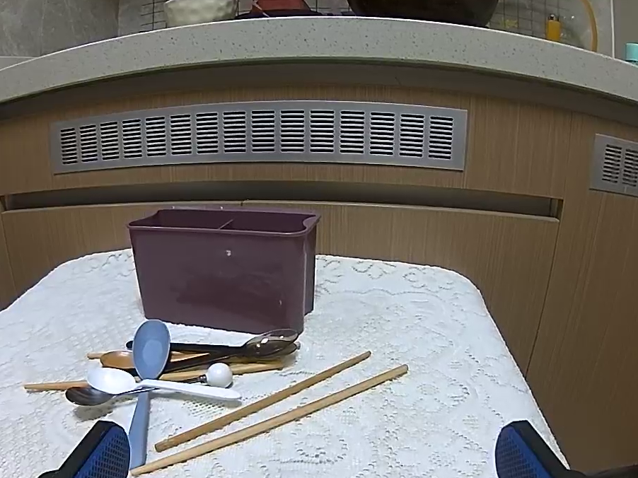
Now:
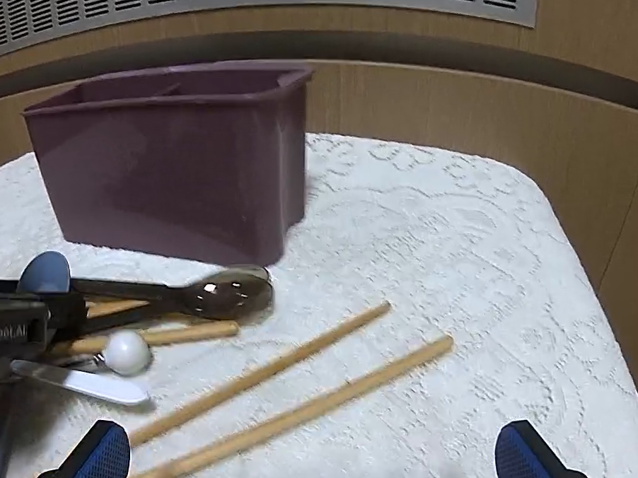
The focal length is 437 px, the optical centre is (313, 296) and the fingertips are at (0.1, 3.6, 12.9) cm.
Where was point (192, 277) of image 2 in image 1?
[247, 340]
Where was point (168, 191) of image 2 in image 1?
[233, 289]
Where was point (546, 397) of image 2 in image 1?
[464, 393]
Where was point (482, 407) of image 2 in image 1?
[426, 397]
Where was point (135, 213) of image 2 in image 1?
[202, 303]
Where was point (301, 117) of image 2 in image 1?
[313, 245]
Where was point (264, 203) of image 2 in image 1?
[292, 300]
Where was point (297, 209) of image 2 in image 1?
[309, 304]
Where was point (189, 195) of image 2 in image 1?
[247, 291]
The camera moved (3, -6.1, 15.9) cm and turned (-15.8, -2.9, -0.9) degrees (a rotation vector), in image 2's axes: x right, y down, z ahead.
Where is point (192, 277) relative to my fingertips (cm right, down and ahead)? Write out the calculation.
Same point in image 1: (247, 340)
Lens distortion: small
Without the rotation = (247, 340) rotated by (15.8, 2.9, 0.9) degrees = (269, 218)
Shift in x = 269 - 192 = 77 px
Pixels from centre = 269 - 313 = -44 px
Depth = (focal length · move right - pixels from centre · move ahead) / shift = (437 · 3 - (-44) · 15.9) / 77 = (1311 - (-699.6)) / 77 = 2010.6 / 77 = 26.1 cm
Right of the camera ≈ -7.4 cm
Down from the camera ≈ -1.2 cm
Offset = (right, down, depth) - fingertips = (-7.4, -1.2, 26.1) - (0.1, 3.6, 12.9) = (-7.5, -4.8, 13.2) cm
Between the fingers? no
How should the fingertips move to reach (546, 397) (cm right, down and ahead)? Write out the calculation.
Same point in image 1: (464, 393)
Lens distortion: noticeable, but triangulation still works here
Without the rotation = (464, 393) rotated by (15.8, 2.9, 0.9) degrees = (485, 274)
Shift in y = 274 - 397 = -123 px
Pixels from centre = 274 - 296 = -22 px
Depth = (focal length · move down - pixels from centre · move ahead) / shift = (437 · (-6.1) - (-22) · 15.9) / (-123) = (-2665.7 - (-349.8)) / (-123) = -2315.9 / (-123) = 18.8 cm
Right of the camera ≈ 11.4 cm
Down from the camera ≈ 5.0 cm
Offset = (right, down, depth) - fingertips = (11.4, 5.0, 18.8) - (0.1, 3.6, 12.9) = (11.3, 1.4, 5.9) cm
Between the fingers? no
